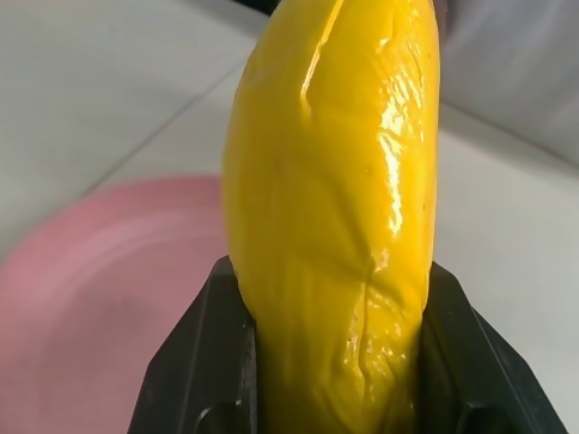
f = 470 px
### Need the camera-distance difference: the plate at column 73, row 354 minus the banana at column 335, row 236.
Approximately 12.3 cm.

